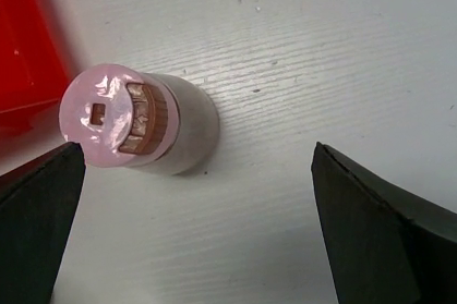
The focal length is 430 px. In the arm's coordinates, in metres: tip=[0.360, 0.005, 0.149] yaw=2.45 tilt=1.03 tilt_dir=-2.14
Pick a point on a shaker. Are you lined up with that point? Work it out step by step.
Shaker: at (139, 118)
Spot straight below the gripper: (246, 159)
Error right in the picture: about -0.033 m
Error up in the picture: about 0.016 m
Picture right, in the arm's axes = (cos(yaw), sin(yaw)) = (cos(2.45), sin(2.45)) = (-0.770, 0.638)
Picture up, in the arm's axes = (-sin(yaw), cos(yaw)) = (-0.638, -0.770)
Move = error right * picture right + error up * picture up = -0.033 * (-0.770, 0.638) + 0.016 * (-0.638, -0.770) = (0.015, -0.033) m
Goal = tip + move = (0.360, 0.005) + (0.015, -0.033) = (0.375, -0.028) m
Length of the move = sqrt(0.015^2 + (-0.033)^2) = 0.036 m
Lined up (within 0.02 m)? 0.036 >= 0.02, so no
